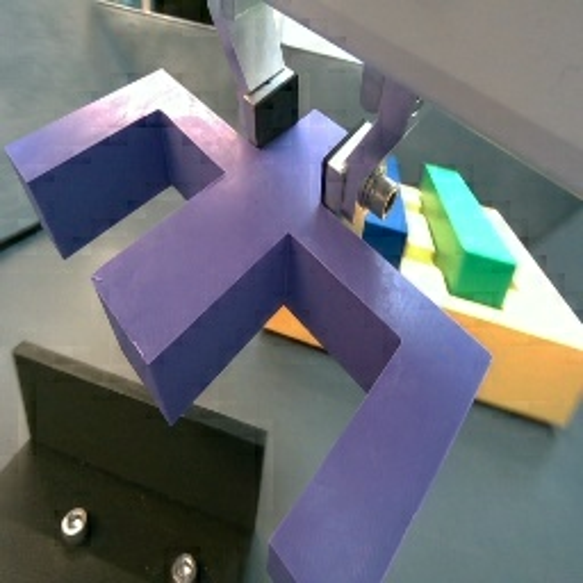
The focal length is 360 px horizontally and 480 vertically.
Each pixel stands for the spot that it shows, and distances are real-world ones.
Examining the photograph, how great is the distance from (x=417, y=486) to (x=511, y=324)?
0.660 feet

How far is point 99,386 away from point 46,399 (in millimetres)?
33

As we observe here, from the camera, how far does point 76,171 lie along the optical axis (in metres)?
0.130

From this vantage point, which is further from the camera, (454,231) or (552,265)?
(552,265)

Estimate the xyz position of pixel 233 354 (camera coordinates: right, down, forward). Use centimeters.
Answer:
(-1.7, 1.6, 11.7)

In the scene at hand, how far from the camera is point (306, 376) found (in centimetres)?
25.6

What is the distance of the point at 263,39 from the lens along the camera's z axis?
125mm

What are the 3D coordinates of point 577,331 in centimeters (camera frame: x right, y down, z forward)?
(20.3, 2.1, 24.5)

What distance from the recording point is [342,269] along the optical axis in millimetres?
109

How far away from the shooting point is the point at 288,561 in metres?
0.072

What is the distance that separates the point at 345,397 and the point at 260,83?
0.560 ft

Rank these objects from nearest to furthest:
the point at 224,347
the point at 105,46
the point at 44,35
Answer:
the point at 224,347 < the point at 44,35 < the point at 105,46

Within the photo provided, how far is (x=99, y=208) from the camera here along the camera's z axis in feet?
0.471

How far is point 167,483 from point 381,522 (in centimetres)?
12.2

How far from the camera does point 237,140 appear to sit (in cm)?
13.7

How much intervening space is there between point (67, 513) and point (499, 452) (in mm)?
251

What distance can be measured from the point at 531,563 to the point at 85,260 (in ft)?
1.177

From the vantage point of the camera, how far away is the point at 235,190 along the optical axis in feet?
0.401

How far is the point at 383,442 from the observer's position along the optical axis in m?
0.085

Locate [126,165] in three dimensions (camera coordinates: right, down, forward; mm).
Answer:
(-65, -38, 144)

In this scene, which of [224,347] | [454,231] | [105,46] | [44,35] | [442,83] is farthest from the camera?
[105,46]

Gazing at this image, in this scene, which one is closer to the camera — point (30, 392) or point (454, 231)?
point (30, 392)

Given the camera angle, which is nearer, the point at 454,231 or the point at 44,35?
the point at 454,231
